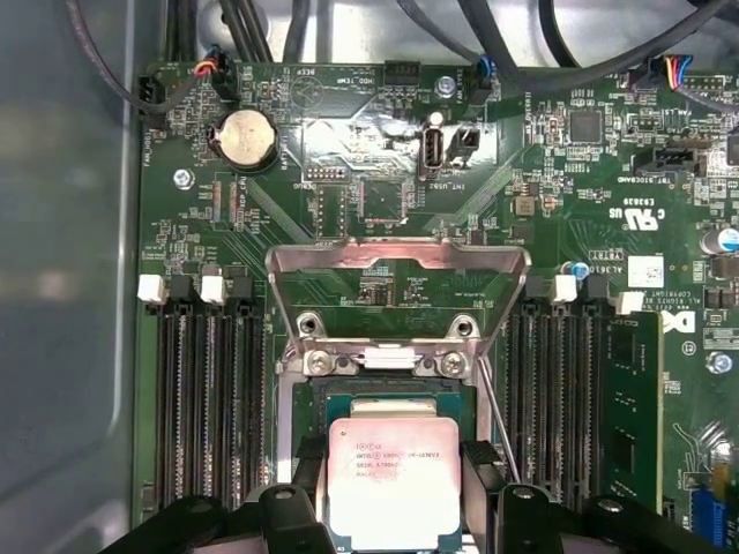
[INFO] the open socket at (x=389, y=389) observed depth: 15.5 centimetres
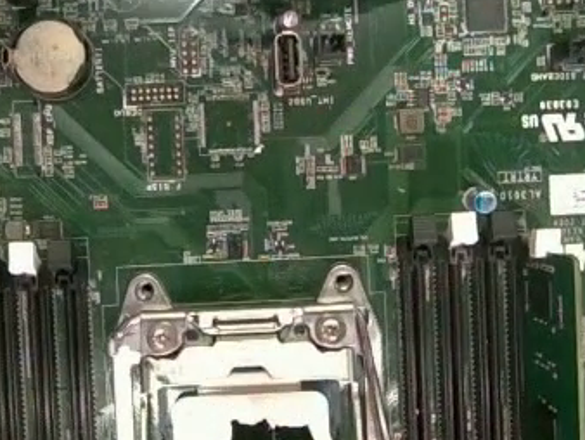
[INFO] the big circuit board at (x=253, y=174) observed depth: 19.6 centimetres
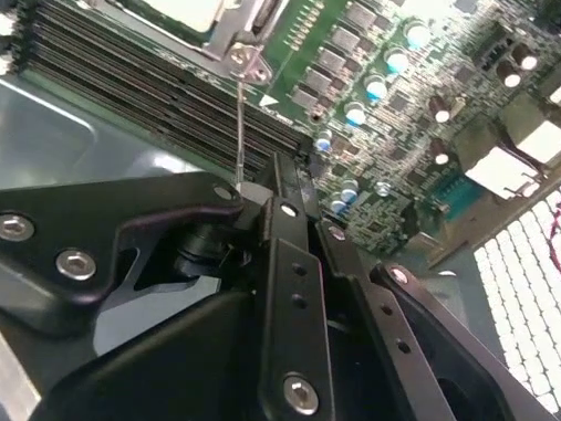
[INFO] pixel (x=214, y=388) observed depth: 6.6 centimetres
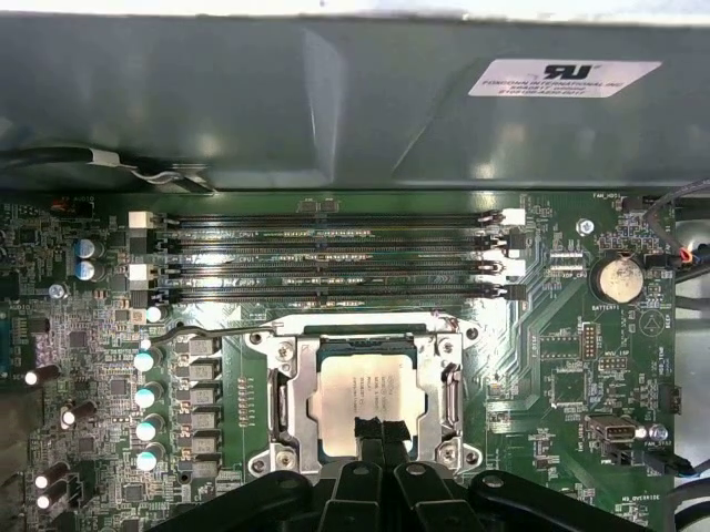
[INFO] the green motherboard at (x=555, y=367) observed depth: 20.0 centimetres
